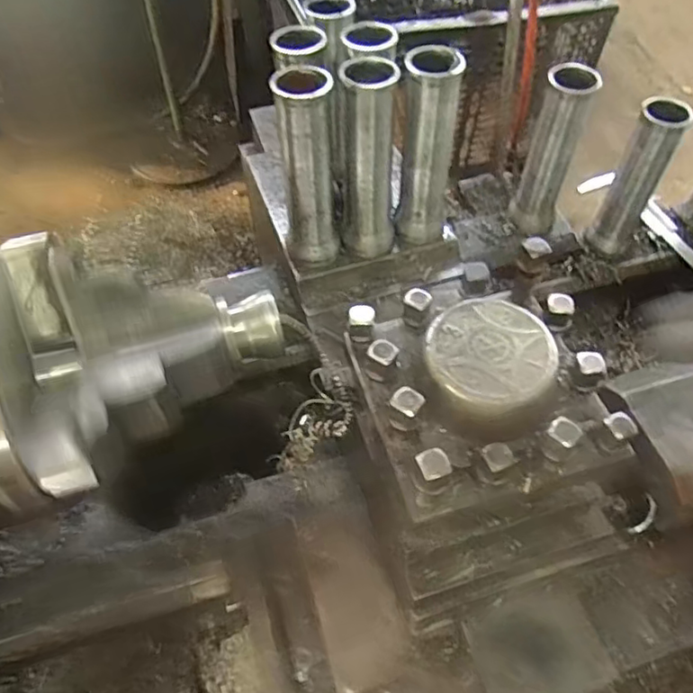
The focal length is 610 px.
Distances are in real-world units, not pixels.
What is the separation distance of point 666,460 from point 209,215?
1297 mm

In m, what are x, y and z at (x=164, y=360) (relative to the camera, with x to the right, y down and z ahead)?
(-0.134, 0.010, 0.452)

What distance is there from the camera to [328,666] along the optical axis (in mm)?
481

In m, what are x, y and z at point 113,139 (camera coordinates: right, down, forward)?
(-0.865, -0.771, 2.280)

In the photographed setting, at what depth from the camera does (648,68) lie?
2.292 meters

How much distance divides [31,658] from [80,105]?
2.145 m

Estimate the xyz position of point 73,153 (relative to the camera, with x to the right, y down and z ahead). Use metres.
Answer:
(-1.003, -0.709, 2.251)

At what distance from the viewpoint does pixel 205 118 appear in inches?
86.61

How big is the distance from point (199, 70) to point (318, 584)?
2.025 meters

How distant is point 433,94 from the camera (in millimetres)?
539

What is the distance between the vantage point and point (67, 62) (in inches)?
83.38

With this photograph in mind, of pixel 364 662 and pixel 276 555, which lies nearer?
pixel 364 662

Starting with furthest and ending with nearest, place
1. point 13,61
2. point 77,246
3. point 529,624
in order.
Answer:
point 13,61, point 77,246, point 529,624

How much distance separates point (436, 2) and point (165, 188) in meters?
1.083

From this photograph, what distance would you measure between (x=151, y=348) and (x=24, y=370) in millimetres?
89

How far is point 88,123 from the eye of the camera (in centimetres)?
223.8

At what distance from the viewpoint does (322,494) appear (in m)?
0.592

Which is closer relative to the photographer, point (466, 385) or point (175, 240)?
point (466, 385)

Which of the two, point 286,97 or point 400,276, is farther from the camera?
point 400,276

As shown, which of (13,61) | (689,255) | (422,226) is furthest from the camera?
(13,61)

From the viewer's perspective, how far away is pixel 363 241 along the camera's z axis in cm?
64.6

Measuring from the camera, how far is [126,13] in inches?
82.02

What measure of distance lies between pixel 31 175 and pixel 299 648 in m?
2.157
